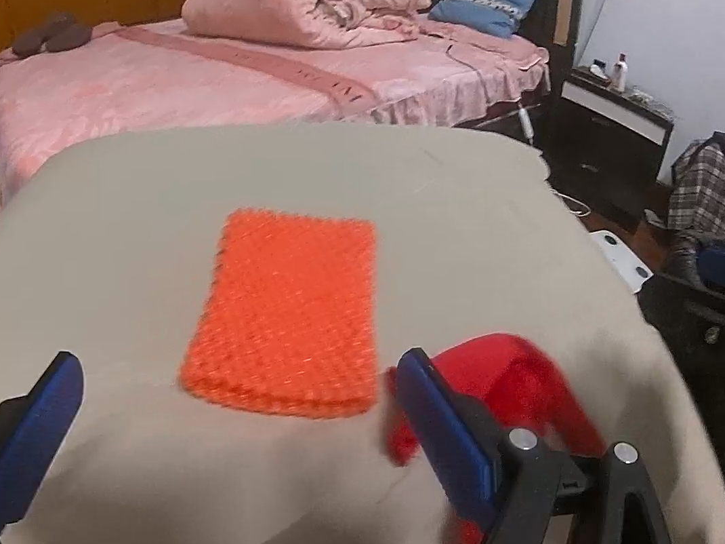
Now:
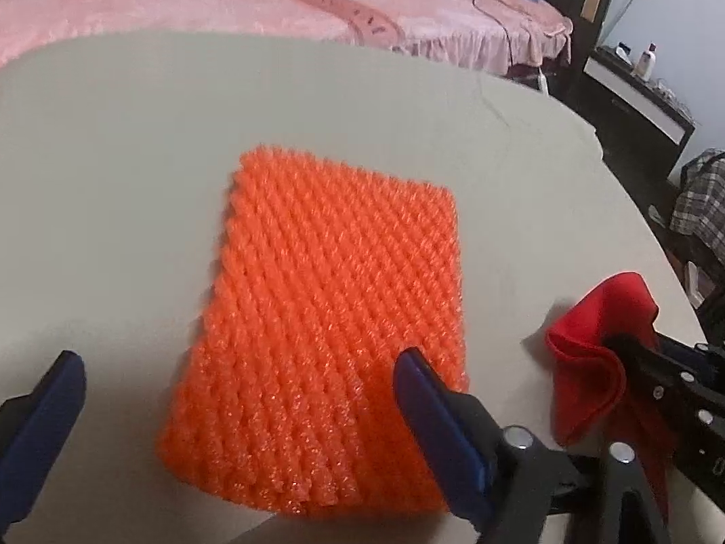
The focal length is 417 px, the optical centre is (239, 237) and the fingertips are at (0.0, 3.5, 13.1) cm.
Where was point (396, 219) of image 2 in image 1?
[331, 254]
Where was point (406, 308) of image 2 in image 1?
[339, 326]
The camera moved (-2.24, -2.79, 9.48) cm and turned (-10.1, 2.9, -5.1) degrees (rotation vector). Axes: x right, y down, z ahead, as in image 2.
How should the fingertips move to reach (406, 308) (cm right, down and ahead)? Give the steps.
Same point in image 1: (339, 326)
Lens distortion: too large to triangulate
Depth by eye ≈ 14.1 cm
Right of the camera ≈ 6.1 cm
Down from the camera ≈ 2.6 cm
From the fingertips = (right, down, depth) - fingertips = (6.1, 2.6, 14.1) - (0.0, 3.5, 13.1) = (6.1, -0.9, 1.0) cm
Would the fingertips close on that exact spot? no
